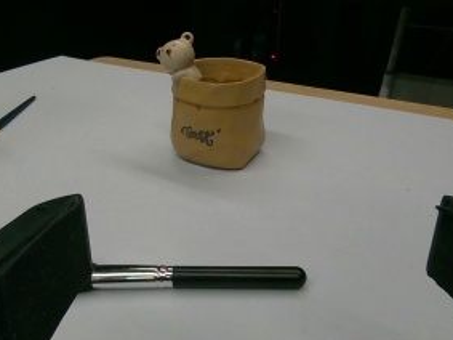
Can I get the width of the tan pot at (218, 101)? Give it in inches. 2.9 inches or so.
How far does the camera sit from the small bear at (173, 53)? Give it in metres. I'd say 0.263 metres.
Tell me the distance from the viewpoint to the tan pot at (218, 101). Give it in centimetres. Close to 26.5 centimetres.
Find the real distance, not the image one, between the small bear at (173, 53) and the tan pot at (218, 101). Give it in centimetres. It comes to 4.9 centimetres.
